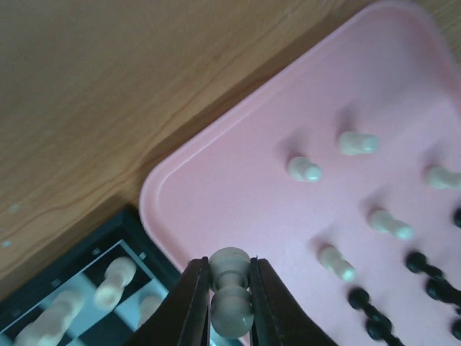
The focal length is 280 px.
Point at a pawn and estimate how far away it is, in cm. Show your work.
Pixel: (120, 270)
Endpoints: (102, 308), (127, 258)
Apparent span = √((127 - 102)² + (308 - 258)²) = 56 px
Actual span ≈ 3.3 cm
Depth = focal length · actual span / apparent span = 280 · 3.3 / 56 = 16.5 cm
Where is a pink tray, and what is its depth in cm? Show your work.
Pixel: (382, 77)
Endpoints: (150, 174), (421, 174)
Apparent span = 421 - 150 = 271 px
Actual span ≈ 18.8 cm
Depth = focal length · actual span / apparent span = 280 · 18.8 / 271 = 19.4 cm
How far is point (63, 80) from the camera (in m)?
0.173
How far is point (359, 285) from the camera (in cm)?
20.8
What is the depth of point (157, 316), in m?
0.058
